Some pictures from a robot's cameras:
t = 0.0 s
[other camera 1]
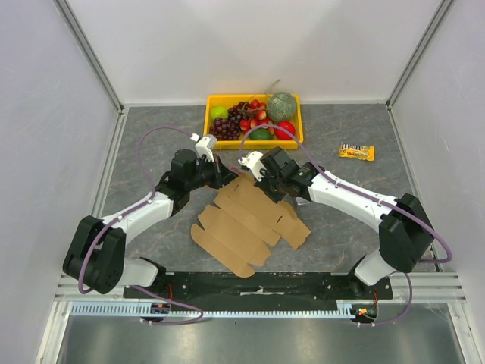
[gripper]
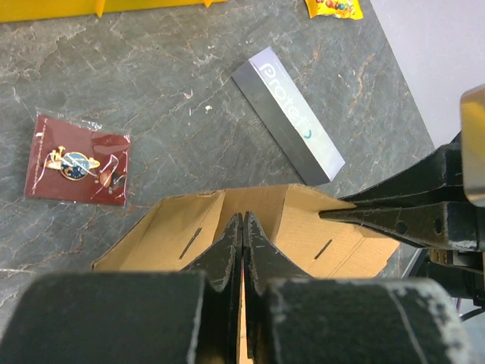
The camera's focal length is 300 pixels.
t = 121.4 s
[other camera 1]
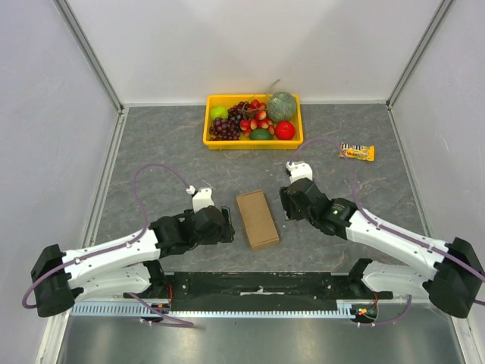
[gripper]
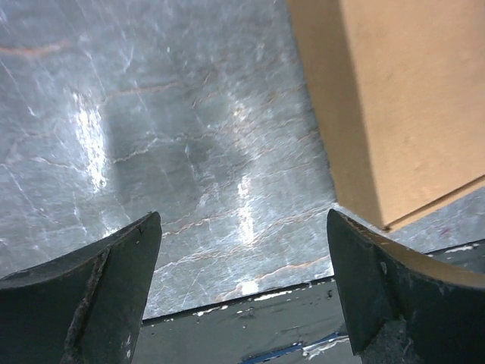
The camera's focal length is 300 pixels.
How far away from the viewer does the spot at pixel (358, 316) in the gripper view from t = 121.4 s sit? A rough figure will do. About 11 cm.
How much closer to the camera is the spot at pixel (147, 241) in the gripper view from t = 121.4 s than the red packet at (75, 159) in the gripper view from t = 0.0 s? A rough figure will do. 10 cm.
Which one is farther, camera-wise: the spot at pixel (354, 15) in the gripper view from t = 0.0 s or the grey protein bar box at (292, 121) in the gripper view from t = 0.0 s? The spot at pixel (354, 15) in the gripper view from t = 0.0 s.
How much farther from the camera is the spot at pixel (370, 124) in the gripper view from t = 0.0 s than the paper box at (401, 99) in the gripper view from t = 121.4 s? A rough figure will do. 34 cm.
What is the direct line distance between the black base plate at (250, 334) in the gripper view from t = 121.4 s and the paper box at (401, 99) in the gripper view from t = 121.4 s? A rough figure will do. About 21 cm.
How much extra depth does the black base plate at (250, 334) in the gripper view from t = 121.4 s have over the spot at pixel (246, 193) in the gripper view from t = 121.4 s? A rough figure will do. About 3 cm.
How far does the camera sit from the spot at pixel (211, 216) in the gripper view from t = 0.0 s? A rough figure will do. About 19 cm.
